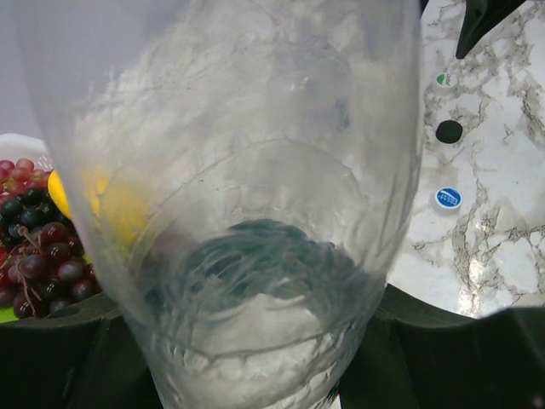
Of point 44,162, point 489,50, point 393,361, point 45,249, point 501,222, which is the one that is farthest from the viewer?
point 489,50

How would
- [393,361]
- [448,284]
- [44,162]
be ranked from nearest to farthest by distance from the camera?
1. [393,361]
2. [448,284]
3. [44,162]

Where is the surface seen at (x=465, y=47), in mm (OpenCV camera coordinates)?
(207, -175, 358)

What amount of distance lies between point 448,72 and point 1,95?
64.9 centimetres

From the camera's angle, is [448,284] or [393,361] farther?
[448,284]

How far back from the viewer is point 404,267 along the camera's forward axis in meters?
0.353

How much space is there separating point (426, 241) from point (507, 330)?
0.358 meters

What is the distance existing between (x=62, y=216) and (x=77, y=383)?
368mm

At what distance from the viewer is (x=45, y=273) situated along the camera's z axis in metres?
0.290

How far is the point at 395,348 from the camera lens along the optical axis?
5.8 centimetres

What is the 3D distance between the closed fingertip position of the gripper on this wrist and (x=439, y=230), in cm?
28.8

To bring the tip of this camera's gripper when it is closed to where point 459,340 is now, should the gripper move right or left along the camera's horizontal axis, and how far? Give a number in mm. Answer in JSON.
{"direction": "right", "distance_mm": 31}

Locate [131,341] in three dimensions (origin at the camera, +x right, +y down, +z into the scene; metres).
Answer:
(-0.034, 0.031, 0.078)

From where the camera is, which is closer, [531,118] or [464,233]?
[464,233]

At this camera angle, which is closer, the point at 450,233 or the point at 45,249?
the point at 45,249

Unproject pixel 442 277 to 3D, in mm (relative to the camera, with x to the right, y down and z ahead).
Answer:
(173, 71, 342)

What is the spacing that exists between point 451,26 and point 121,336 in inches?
25.36

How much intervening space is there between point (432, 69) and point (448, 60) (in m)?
0.030

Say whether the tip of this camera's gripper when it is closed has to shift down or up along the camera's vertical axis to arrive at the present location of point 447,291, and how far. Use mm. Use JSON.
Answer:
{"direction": "down", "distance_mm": 65}

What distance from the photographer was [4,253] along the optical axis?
360mm

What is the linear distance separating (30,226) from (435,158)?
1.555ft

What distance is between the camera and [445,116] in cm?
44.4

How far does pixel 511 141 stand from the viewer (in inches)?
16.06

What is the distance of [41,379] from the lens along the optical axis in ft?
0.175

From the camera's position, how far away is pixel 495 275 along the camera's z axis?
334 millimetres

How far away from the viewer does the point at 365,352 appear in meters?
0.077

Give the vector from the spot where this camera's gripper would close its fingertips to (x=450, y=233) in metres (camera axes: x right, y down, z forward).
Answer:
(0.199, 0.009, 0.214)
